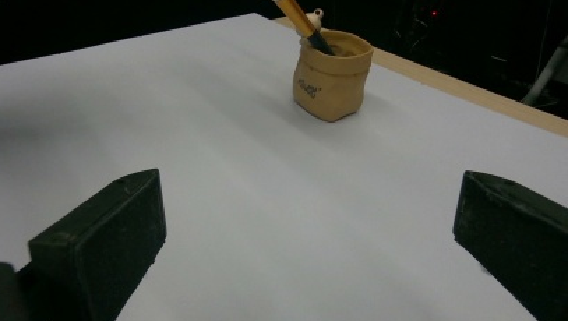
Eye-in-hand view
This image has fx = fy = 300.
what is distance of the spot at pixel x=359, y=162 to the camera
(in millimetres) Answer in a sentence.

The camera is 292 millimeters from the spot at pixel x=359, y=162.

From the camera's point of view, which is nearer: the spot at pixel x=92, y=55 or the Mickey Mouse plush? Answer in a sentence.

I don't see the Mickey Mouse plush anywhere in the frame.

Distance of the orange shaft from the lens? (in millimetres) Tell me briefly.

Roughly 277 millimeters.

